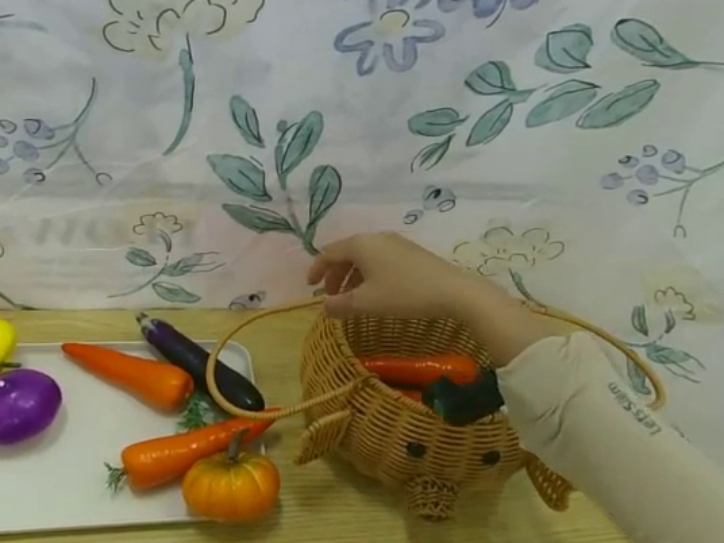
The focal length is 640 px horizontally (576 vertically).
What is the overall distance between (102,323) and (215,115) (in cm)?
29.3

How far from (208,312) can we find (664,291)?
0.478m

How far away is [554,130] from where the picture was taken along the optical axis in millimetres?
661

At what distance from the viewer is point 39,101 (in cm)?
51.5

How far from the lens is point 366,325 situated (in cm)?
72.0

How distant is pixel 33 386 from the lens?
543mm

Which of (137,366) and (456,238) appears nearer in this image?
(137,366)

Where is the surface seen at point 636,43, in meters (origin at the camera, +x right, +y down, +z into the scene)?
(0.237, -0.223, 0.595)

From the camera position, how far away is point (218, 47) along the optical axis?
51.6cm

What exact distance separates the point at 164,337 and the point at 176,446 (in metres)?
0.146

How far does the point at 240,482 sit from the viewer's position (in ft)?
1.642

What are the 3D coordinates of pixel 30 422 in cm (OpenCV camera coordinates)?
(-29.2, 14.9, 53.8)

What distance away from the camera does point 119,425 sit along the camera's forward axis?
586 mm

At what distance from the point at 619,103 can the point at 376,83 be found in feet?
0.772

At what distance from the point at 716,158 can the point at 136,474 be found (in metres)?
0.605

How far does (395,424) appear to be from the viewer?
0.527 metres

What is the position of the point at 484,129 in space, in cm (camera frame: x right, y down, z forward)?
(11.8, -15.5, 64.8)

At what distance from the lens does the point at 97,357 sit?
2.037 ft

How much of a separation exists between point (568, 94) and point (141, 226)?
1.448 feet
